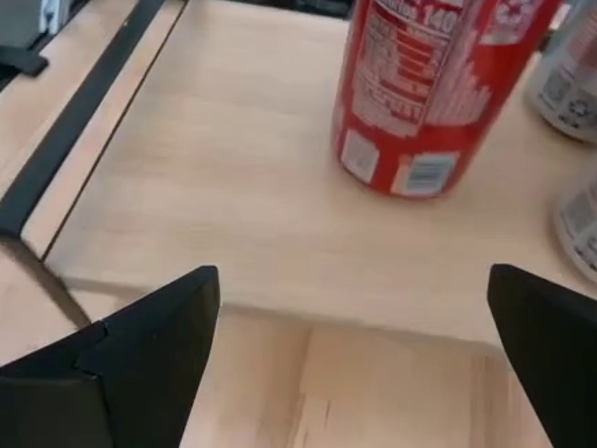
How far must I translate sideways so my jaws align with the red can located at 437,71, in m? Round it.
Right: 0.03 metres
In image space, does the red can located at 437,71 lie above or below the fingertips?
Above
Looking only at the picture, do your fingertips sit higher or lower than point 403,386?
Higher
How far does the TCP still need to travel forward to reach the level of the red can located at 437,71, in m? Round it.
Approx. 0.06 metres
